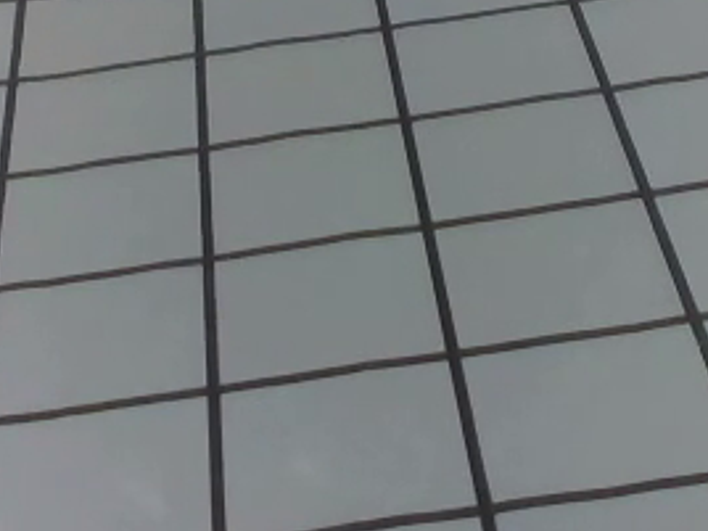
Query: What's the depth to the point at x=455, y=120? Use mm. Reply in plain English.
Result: Estimated at 401mm.
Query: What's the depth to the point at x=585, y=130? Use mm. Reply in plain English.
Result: Estimated at 391mm.
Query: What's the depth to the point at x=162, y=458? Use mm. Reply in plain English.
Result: Estimated at 326mm.
